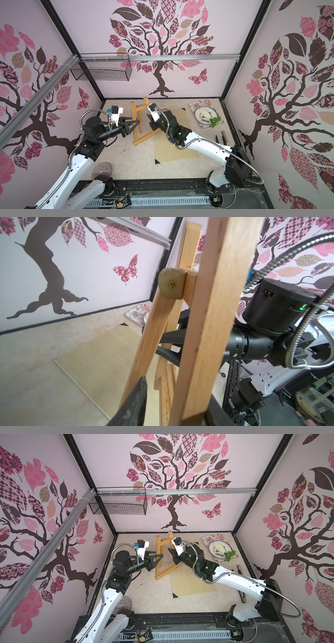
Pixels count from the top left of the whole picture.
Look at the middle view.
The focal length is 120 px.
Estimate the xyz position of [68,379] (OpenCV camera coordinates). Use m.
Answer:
(-0.301, 0.174, 0.352)

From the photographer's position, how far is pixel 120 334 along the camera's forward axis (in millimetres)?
566

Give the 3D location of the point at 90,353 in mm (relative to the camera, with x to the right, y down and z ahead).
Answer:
(-290, 125, 435)

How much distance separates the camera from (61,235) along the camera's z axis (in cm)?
40.1

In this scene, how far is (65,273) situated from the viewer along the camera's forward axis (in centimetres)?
46.6

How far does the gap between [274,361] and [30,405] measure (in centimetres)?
53.8

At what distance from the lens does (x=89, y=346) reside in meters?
0.453

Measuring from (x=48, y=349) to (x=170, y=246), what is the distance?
837 mm

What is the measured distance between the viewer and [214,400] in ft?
0.228

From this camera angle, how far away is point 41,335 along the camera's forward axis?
1.374 feet

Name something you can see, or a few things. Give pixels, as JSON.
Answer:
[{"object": "screwed pivot block", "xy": [172, 286]}]

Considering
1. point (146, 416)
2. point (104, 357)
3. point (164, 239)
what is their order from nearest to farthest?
point (146, 416)
point (104, 357)
point (164, 239)

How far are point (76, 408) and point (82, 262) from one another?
1.632 ft

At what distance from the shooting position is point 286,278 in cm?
55.4

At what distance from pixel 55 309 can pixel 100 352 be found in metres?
0.273

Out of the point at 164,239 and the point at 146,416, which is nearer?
the point at 146,416

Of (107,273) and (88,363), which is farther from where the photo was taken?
(107,273)

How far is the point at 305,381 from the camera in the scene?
610mm
